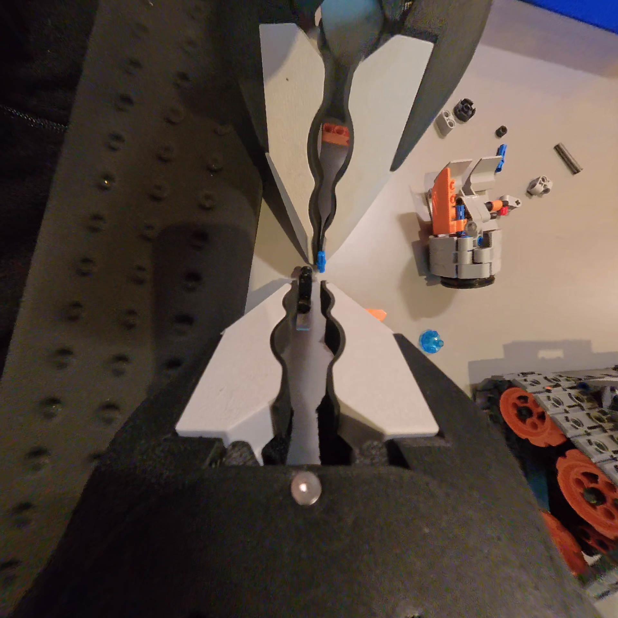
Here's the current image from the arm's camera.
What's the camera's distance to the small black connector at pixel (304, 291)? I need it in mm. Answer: 145 millimeters
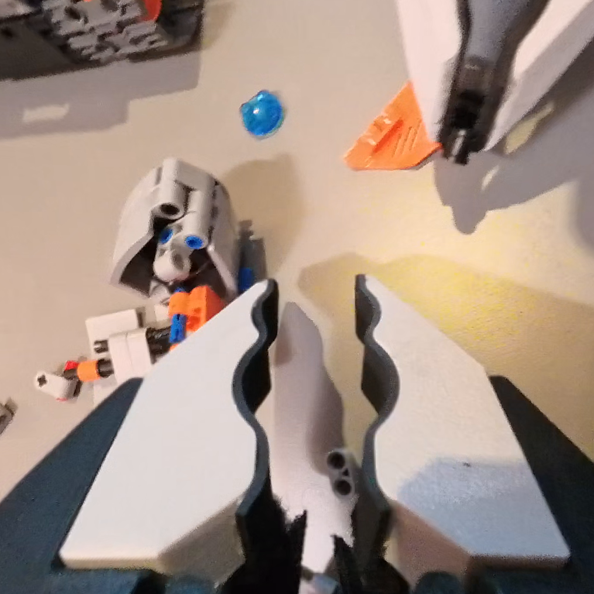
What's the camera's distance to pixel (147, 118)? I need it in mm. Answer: 205 millimeters
